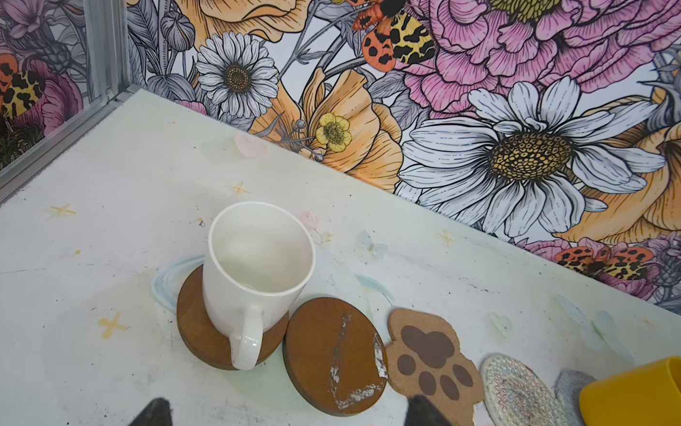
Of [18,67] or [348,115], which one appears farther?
[348,115]

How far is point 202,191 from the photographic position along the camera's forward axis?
39.2cm

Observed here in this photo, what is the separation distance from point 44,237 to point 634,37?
66.8 cm

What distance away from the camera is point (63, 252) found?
0.268m

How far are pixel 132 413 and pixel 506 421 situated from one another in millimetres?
361

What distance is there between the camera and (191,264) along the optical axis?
1.045ft

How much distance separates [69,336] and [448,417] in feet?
1.162

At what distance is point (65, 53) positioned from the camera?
389 millimetres

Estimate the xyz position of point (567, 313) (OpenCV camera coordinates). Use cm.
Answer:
(33.7, 14.5, 54.4)

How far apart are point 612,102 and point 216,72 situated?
541mm

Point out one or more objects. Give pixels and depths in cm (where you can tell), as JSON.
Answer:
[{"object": "white mug", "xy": [255, 275]}, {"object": "yellow mug", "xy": [650, 415], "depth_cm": 35.0}, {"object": "brown coaster", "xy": [200, 330], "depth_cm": 26.9}, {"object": "blue coaster", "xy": [570, 395], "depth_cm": 42.4}]

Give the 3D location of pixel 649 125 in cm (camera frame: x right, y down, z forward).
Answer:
(39.6, -10.3, 50.1)

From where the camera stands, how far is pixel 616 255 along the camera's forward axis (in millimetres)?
645

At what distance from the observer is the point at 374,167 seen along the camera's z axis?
0.568 m

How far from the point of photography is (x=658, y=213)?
1.917 ft

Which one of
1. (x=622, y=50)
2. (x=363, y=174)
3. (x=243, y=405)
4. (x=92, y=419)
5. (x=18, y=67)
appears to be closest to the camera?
(x=92, y=419)

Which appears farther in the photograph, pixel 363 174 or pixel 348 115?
pixel 363 174

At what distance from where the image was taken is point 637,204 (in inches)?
22.66
